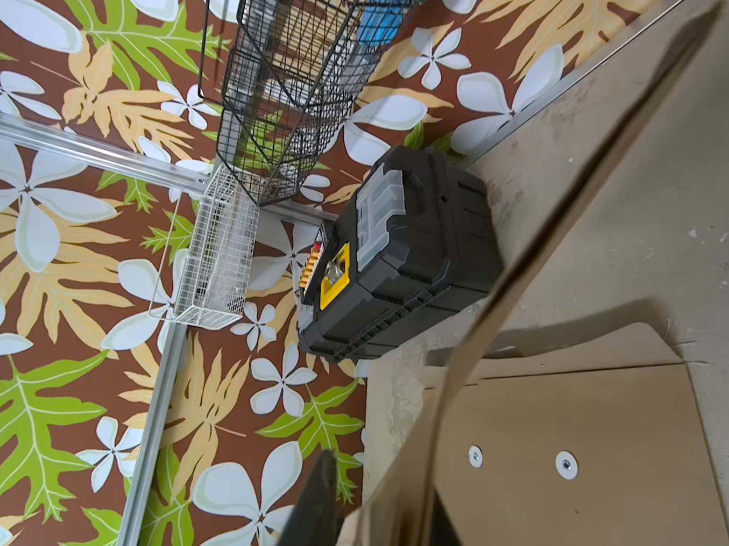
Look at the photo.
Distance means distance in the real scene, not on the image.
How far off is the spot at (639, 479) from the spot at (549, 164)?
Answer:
About 34.2 centimeters
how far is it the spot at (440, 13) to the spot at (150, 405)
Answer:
About 72.2 centimeters
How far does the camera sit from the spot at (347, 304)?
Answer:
About 55.5 centimeters
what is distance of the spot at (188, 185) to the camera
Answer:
About 77.3 centimeters
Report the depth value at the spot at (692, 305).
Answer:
About 31.5 centimeters
